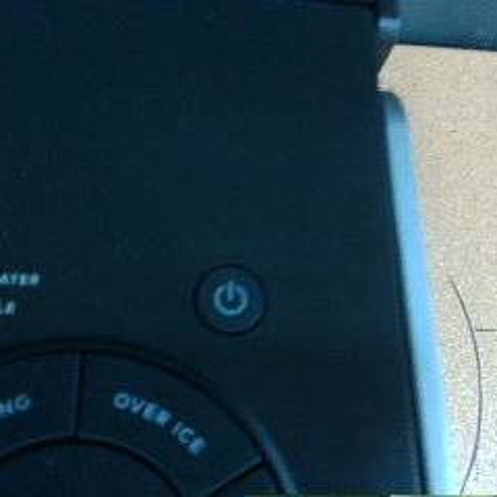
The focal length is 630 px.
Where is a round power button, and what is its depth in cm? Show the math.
Pixel: (228, 295)
Edges: (197, 300), (264, 300)
Span in the image = 264 - 197 = 67 px
True span ≈ 1.1 cm
Depth = focal length · true span / span in the image = 630 · 1.1 / 67 = 10.3 cm
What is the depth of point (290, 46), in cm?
12.7
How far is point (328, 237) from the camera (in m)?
0.114
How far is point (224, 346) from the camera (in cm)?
10.4
